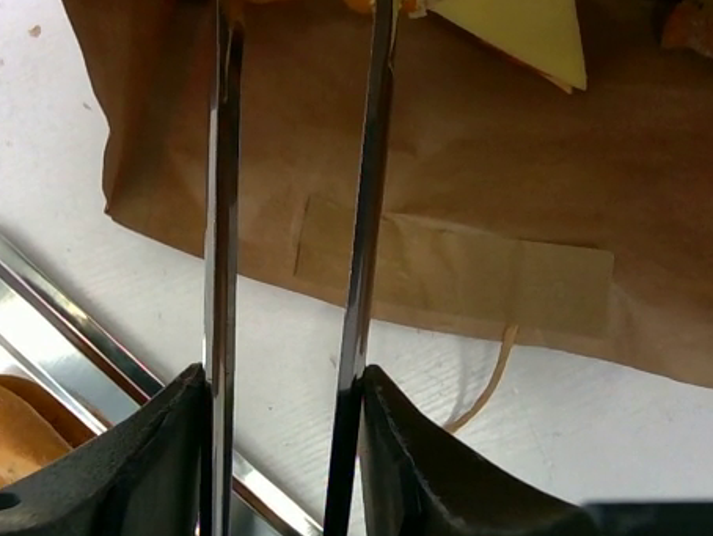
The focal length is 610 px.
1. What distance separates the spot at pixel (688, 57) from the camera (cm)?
~32.8 centimeters
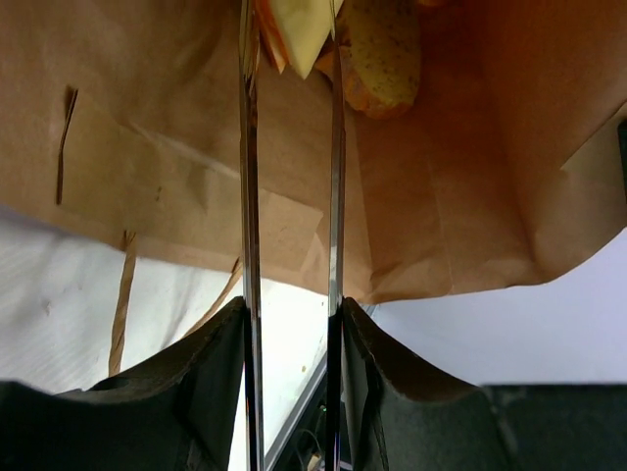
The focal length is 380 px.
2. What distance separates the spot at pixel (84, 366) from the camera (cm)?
~17.0 centimeters
